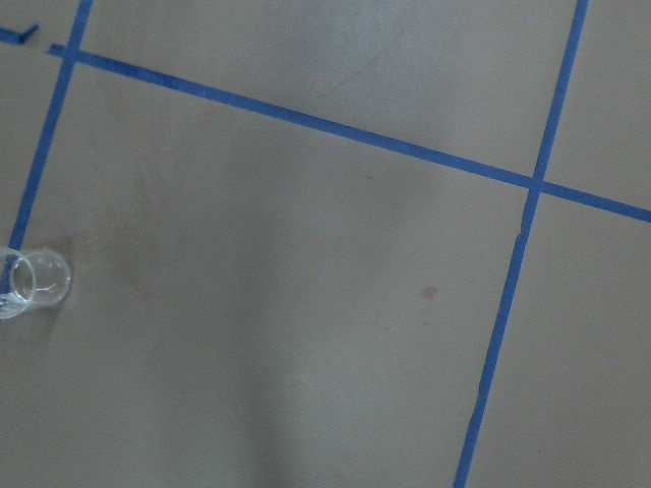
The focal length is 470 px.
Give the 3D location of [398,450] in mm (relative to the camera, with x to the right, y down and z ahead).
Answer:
(60, 174, 393)

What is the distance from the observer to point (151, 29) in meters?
0.385

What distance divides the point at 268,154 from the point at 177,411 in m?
0.223

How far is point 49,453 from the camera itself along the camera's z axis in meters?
0.378

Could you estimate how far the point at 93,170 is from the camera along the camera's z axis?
0.382m

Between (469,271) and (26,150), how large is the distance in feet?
1.235

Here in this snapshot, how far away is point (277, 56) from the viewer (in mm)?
391

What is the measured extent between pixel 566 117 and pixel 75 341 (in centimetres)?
45.0

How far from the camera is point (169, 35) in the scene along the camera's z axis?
0.386m

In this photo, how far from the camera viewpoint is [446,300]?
1.300ft

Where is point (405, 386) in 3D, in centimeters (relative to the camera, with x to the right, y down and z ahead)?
(6.6, 12.1, 39.4)

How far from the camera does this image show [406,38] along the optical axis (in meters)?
0.397

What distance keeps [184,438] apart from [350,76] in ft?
1.078

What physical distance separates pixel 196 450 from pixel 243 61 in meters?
0.323

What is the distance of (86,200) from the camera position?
1.251ft

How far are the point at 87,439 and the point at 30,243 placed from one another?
0.543ft

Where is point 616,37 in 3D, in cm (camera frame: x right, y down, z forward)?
(25.2, -17.8, 40.6)

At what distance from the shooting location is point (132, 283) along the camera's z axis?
38.3 cm
